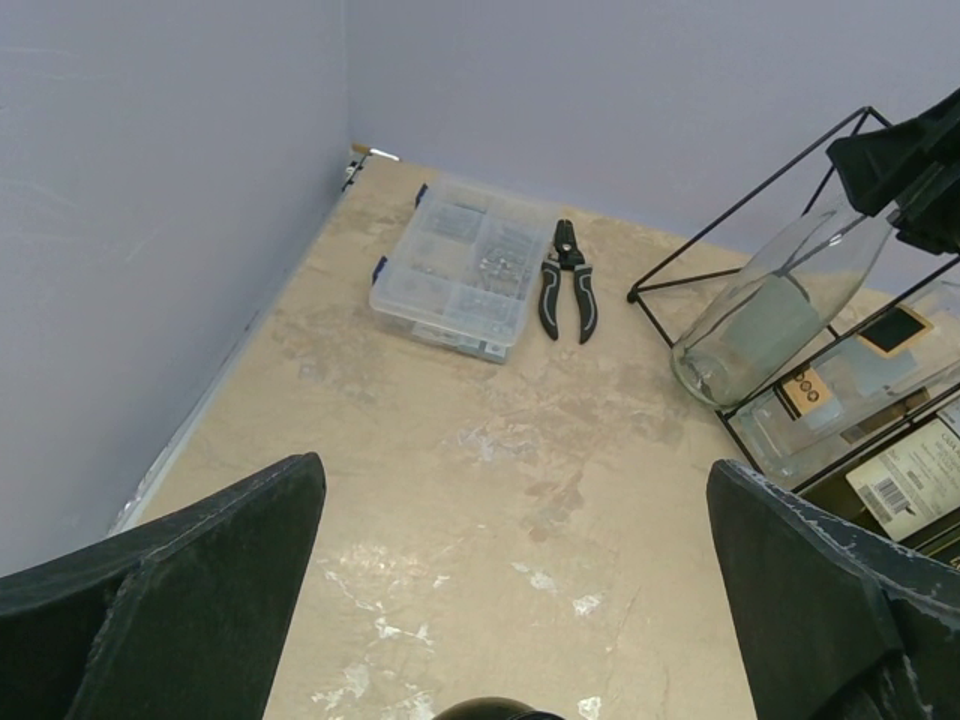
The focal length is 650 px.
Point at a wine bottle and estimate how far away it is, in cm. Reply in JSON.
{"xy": [792, 288], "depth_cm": 55.9}
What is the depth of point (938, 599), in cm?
7.1
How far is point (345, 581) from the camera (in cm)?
45.3
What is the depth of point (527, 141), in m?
0.728
